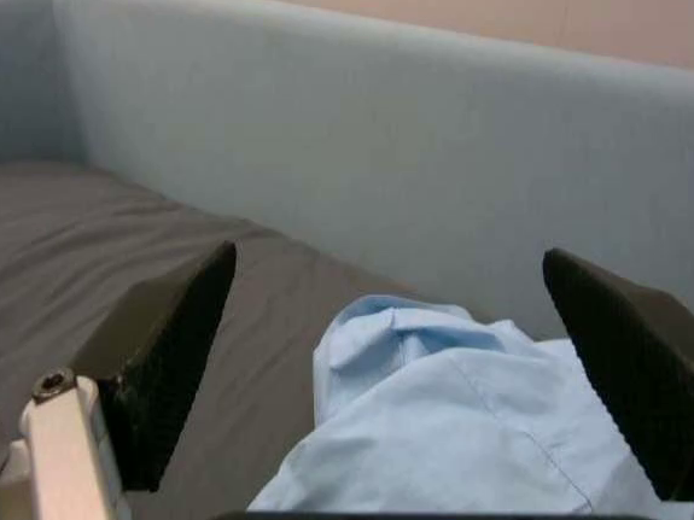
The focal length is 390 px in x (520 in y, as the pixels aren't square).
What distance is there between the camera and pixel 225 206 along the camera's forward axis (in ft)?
3.016

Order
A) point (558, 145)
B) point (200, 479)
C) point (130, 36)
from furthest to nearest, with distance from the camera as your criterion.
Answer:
1. point (130, 36)
2. point (558, 145)
3. point (200, 479)

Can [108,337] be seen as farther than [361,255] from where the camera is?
No

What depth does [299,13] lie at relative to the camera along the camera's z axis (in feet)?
2.503

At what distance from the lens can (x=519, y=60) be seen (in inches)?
25.86

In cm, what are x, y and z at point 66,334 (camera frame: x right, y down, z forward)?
(-32.8, 6.6, 46.4)

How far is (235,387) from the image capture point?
1.438 ft

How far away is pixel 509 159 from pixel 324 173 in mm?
359

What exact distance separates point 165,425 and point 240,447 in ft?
1.067

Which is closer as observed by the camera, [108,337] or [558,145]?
[108,337]

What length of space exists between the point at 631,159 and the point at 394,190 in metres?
0.397

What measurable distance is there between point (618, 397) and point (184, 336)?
10.5 cm

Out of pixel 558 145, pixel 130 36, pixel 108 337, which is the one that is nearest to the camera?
pixel 108 337

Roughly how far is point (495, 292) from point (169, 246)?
576 mm

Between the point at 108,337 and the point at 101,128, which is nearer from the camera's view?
the point at 108,337

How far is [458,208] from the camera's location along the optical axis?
0.725m

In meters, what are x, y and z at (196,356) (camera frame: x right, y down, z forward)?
(-0.038, 0.018, 0.100)

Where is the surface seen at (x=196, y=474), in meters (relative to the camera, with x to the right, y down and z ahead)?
(-0.139, 0.149, 0.363)

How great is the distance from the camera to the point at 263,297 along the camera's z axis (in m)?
0.578

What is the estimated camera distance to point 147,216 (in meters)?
0.723

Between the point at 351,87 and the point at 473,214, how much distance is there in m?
0.294

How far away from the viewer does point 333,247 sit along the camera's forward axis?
0.835 m

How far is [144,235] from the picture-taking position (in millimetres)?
658
